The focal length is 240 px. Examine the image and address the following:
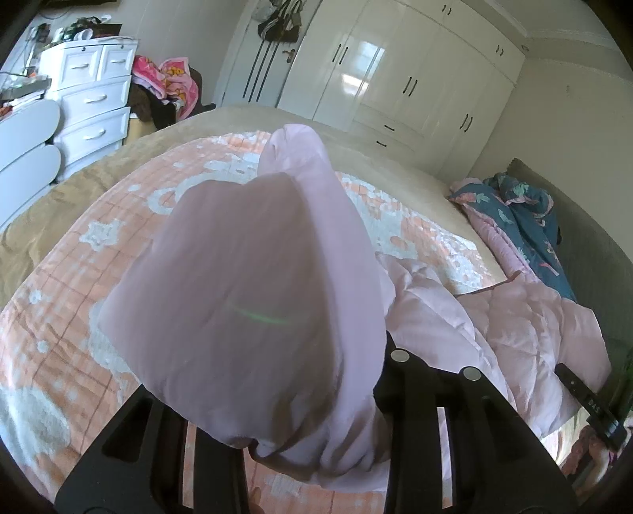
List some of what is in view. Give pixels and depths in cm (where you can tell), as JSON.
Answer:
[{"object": "white wardrobe", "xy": [400, 79], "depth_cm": 191.8}, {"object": "teal-and-pink quilt", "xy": [518, 222], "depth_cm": 97.4}, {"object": "peach-and-white patterned blanket", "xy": [71, 301]}, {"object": "pale pink quilted coat", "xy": [526, 328]}]

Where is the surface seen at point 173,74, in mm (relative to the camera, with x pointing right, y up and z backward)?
(-1128, 1392, -1277)

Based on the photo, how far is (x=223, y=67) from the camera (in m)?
2.299

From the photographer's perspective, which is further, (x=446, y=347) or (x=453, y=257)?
(x=453, y=257)

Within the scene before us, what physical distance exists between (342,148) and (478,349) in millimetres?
1102

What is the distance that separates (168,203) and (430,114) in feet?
8.820

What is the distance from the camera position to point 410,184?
109.5 cm

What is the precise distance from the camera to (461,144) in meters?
2.249

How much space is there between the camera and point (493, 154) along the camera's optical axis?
205.4 centimetres

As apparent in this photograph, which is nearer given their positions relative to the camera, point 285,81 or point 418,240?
point 418,240

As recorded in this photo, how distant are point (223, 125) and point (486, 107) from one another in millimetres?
2829

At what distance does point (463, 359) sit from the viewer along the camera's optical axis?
0.378ft

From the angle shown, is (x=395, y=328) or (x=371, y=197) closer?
(x=395, y=328)

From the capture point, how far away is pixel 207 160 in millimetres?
486

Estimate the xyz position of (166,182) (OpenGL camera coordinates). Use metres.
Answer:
(-0.275, 0.127, -0.371)

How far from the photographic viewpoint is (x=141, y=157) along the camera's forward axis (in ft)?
1.340

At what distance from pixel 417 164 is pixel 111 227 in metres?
2.814

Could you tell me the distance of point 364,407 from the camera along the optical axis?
62mm
